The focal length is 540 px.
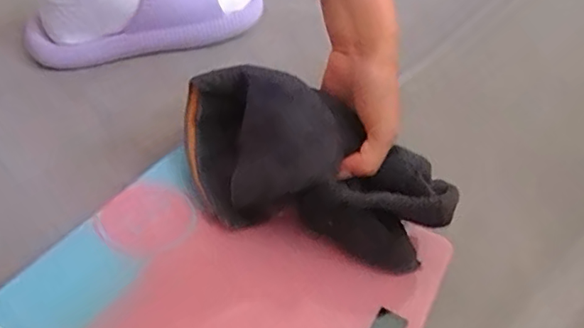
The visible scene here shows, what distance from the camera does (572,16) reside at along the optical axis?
2.873ft

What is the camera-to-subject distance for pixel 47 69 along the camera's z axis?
606 millimetres

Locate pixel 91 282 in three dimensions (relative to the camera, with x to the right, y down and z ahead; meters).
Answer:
(-0.146, 0.087, 0.394)

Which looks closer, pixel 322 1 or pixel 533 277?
pixel 322 1

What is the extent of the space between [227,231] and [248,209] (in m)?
0.03

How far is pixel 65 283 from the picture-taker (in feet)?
1.28

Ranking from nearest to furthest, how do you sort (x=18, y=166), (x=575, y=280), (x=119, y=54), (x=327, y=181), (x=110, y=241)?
(x=327, y=181)
(x=110, y=241)
(x=575, y=280)
(x=18, y=166)
(x=119, y=54)

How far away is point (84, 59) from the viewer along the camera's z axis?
61.2 cm

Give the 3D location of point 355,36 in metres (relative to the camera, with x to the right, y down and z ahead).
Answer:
(0.047, -0.094, 0.403)

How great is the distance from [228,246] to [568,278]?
310 mm

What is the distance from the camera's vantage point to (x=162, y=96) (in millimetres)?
610

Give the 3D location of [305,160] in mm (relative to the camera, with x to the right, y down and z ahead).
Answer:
(9, -3, 385)

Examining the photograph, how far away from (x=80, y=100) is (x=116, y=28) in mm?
85

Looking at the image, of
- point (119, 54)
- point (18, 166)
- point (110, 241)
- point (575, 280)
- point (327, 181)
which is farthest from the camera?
point (119, 54)

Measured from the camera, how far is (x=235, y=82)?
439 millimetres

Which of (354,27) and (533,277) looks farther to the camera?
(533,277)

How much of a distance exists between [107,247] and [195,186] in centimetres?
8.8

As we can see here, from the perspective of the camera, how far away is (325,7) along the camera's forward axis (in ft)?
1.37

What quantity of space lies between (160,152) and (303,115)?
8.64 inches

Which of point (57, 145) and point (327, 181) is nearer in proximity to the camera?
point (327, 181)

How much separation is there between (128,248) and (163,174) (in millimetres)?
77

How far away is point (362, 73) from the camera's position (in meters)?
0.41

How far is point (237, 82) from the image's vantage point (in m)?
0.44
